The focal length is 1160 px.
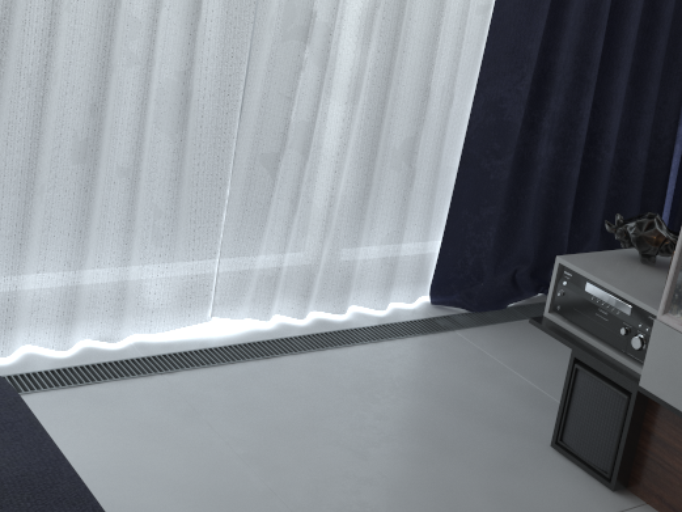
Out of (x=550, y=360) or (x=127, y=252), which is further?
(x=550, y=360)

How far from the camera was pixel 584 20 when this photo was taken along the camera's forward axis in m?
4.07

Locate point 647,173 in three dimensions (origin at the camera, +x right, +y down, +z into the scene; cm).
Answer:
(125, -33, 464)

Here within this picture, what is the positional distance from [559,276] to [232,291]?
40.6 inches

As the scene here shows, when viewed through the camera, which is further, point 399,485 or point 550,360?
point 550,360

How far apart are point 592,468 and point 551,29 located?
161 centimetres

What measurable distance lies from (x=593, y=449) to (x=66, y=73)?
5.75 feet

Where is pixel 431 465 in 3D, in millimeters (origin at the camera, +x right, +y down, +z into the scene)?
(242, 548, 3138)

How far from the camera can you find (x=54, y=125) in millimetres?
3194

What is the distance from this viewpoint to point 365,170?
3790 mm

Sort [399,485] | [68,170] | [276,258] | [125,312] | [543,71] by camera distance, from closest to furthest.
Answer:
[399,485] → [68,170] → [125,312] → [276,258] → [543,71]

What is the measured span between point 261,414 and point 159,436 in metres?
0.31

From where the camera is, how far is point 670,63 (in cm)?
445

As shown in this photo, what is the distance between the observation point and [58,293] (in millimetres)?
3357

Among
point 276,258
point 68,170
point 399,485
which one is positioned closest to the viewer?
point 399,485

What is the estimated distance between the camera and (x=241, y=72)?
3402 millimetres

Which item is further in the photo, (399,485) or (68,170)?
(68,170)

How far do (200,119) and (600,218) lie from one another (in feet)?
5.80

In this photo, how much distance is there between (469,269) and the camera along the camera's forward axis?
13.8ft

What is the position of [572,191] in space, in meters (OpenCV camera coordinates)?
(0.87, -0.24, 4.30)

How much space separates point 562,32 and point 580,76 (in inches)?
8.2

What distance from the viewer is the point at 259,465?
302cm

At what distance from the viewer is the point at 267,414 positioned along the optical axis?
129 inches
